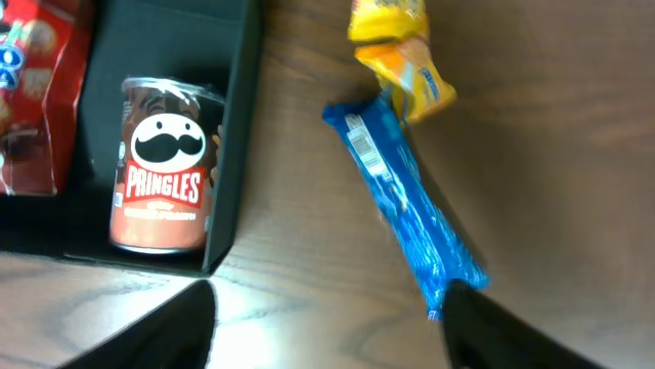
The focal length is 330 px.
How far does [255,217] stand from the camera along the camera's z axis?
0.268 meters

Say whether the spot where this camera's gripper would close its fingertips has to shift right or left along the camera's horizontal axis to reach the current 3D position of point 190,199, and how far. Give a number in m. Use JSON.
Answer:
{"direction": "left", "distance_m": 0.080}

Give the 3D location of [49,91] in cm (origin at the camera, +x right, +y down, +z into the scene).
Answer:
(-18.3, -6.1, 21.9)

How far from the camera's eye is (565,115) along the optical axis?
300 mm

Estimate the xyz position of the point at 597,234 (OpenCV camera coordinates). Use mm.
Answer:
(253, 47, 305)

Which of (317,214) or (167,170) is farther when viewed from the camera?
(317,214)

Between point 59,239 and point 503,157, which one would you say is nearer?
point 59,239

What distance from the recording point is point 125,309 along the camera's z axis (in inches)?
10.11

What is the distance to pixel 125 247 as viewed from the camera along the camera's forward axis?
0.629 ft

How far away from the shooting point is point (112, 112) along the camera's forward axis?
0.830ft

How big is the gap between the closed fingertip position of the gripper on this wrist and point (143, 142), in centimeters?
15.4

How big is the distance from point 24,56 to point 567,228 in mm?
433

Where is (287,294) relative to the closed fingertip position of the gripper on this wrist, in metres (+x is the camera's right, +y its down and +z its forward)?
(-0.030, 0.056, 0.177)

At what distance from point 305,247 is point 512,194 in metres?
0.189

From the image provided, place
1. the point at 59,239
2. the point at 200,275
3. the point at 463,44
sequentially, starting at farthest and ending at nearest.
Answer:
the point at 463,44 → the point at 59,239 → the point at 200,275

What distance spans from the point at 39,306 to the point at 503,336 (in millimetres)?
318

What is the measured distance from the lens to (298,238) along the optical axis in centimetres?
27.3

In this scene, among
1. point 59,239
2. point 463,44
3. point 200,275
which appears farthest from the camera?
point 463,44

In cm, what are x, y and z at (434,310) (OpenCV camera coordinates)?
(8.9, 10.2, 26.7)

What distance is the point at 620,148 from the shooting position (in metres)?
0.307

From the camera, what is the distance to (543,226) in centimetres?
29.9

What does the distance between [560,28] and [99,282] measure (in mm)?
446

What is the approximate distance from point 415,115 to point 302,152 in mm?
93

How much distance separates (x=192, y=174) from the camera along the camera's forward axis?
0.654ft

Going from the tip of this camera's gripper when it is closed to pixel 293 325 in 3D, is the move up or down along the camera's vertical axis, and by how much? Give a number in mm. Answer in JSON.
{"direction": "down", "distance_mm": 82}

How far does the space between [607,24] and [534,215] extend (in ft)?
0.623

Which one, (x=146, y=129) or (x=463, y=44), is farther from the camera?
(x=463, y=44)
